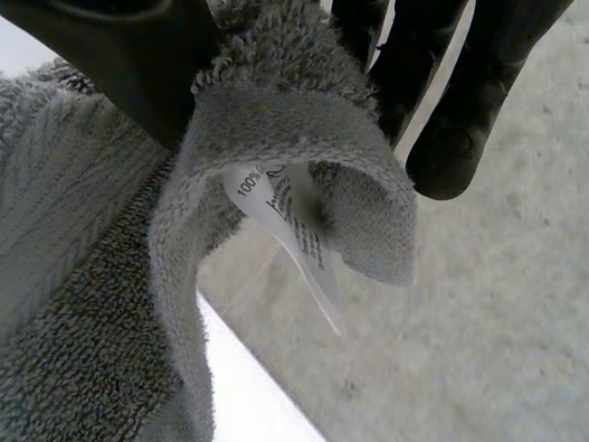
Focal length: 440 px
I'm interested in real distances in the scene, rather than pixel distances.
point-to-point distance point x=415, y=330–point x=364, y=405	5 inches
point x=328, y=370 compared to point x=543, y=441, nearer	Point x=543, y=441
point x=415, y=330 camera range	23 inches
